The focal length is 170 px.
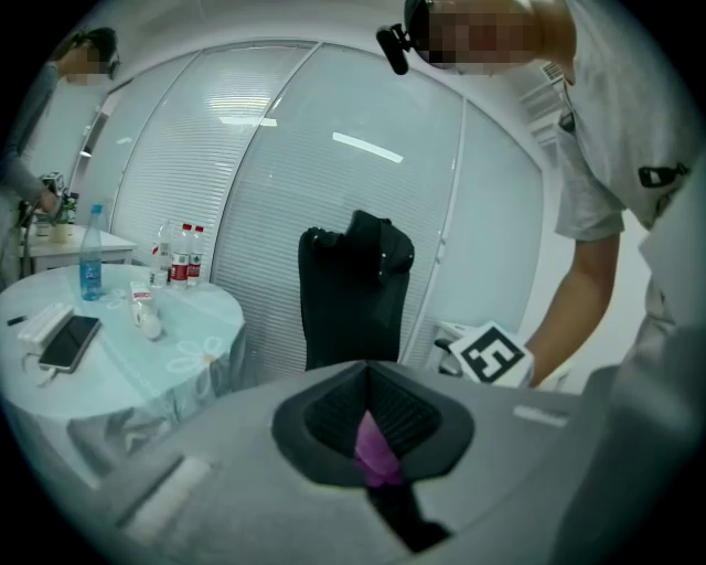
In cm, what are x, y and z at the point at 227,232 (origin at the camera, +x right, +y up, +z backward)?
(-62.9, 23.3, -65.6)

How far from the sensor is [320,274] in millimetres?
496

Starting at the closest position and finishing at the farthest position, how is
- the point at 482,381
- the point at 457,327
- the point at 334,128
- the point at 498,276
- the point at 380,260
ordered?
1. the point at 482,381
2. the point at 380,260
3. the point at 334,128
4. the point at 457,327
5. the point at 498,276

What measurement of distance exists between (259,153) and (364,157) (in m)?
0.524

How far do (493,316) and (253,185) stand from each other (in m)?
1.719

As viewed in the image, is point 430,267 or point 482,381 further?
point 430,267

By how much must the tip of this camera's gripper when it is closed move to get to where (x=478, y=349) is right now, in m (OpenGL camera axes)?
(0.121, -0.021, -0.041)

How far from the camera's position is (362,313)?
0.576 metres

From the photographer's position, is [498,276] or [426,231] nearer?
[426,231]

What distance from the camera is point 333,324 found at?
1.712 ft

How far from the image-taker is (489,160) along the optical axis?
0.861 meters

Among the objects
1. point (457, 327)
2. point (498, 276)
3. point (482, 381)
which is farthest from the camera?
point (498, 276)

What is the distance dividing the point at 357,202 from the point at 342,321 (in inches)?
21.98

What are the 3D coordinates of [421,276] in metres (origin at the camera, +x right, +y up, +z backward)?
(0.342, 0.025, -0.877)

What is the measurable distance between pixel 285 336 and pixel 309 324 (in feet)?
1.317

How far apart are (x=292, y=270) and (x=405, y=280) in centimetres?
51.6

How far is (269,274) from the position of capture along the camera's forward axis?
0.728 m

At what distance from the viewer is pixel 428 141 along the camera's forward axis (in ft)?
2.504

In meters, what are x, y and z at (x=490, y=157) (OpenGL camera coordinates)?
(0.963, 0.912, -0.860)

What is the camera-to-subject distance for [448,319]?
3.153 ft

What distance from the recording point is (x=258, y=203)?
0.668 meters

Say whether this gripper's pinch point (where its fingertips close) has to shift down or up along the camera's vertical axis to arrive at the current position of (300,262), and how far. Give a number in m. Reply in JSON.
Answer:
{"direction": "up", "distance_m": 0.111}

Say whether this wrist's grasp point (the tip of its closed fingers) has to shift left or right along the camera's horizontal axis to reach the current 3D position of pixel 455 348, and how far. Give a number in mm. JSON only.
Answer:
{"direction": "right", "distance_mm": 104}

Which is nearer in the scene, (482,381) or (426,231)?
(482,381)

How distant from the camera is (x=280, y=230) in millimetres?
708

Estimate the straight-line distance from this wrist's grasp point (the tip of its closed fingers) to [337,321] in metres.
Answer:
0.432

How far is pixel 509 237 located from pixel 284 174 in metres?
1.512
